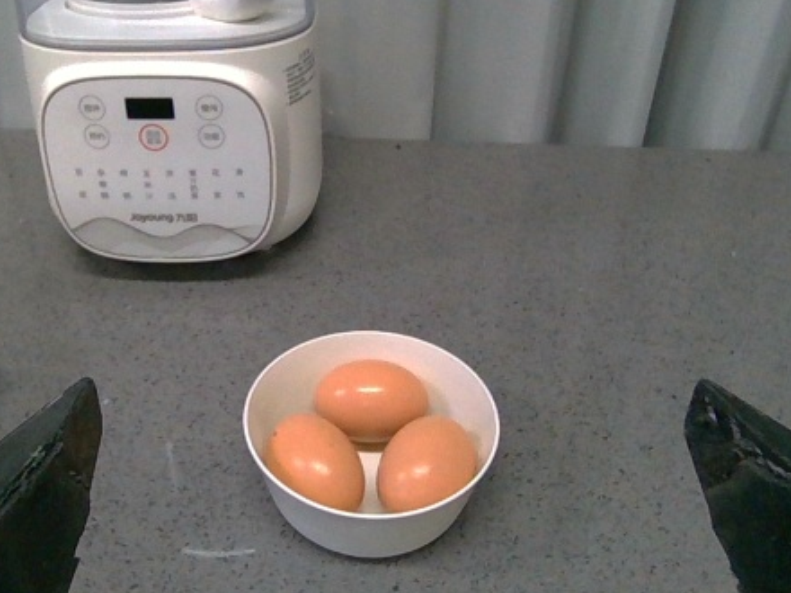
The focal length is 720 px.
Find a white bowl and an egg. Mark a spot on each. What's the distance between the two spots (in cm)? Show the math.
White bowl: at (369, 532), depth ≈ 30.1 cm
Egg: at (310, 453), depth ≈ 32.0 cm
Gap across the image ≈ 3.8 cm
Depth gap = 32.0 − 30.1 = 1.9 cm
Straight-line distance = √(gap across the image² + depth gap²) = √(3.8² + 1.9²) = 4.2 cm
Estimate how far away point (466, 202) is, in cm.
62.2
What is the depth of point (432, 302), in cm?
49.1
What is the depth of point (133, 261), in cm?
53.8
